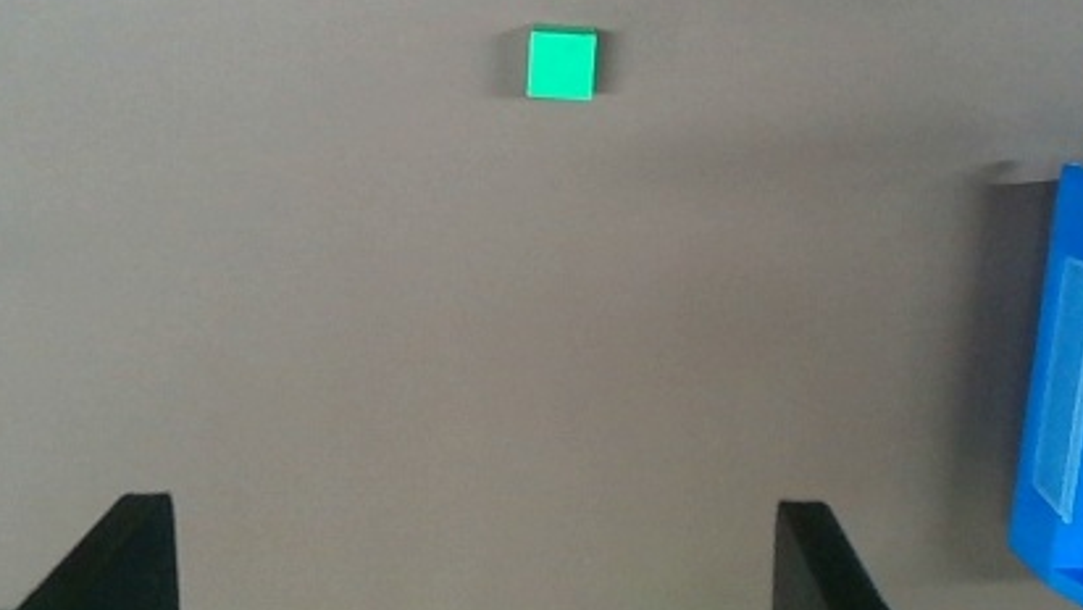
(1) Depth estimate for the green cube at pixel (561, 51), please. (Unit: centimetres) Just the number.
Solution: 54.5
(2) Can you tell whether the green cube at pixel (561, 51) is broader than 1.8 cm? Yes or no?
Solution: yes
